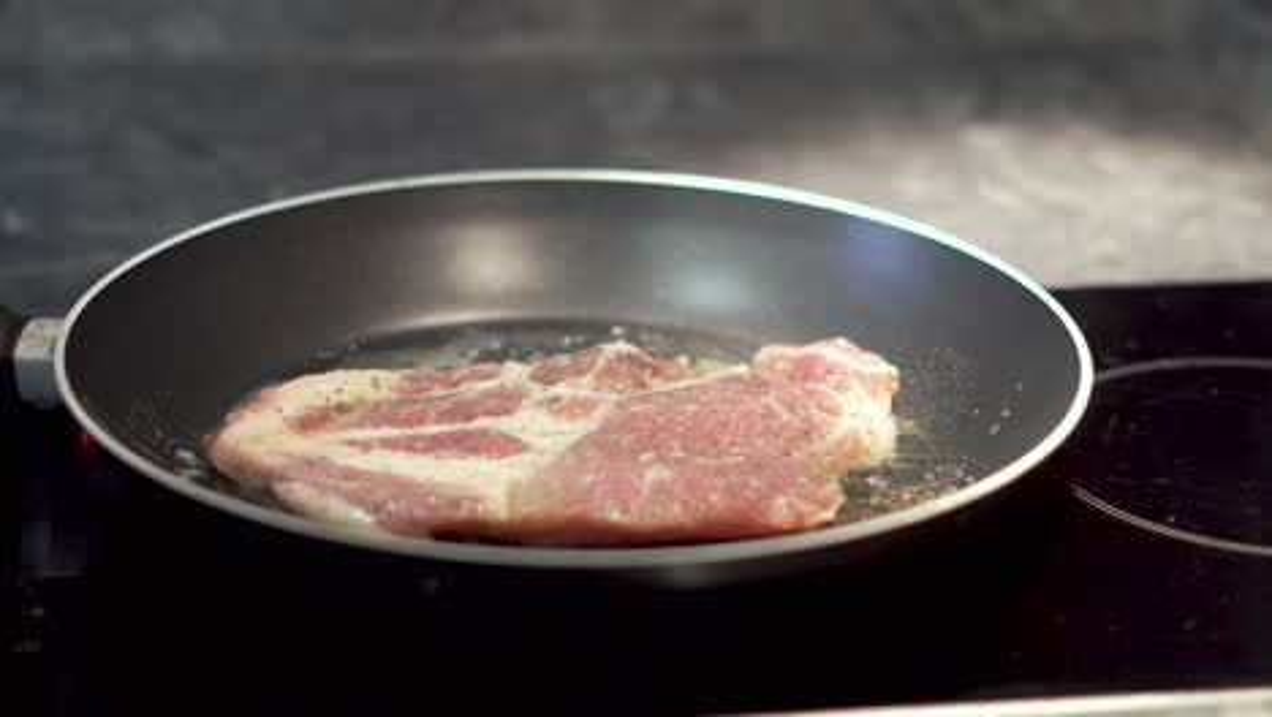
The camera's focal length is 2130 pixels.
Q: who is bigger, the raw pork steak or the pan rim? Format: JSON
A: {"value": "pan rim"}
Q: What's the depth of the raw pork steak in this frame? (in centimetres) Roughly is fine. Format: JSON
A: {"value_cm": 63}
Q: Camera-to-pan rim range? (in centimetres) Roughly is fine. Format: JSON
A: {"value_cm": 52}
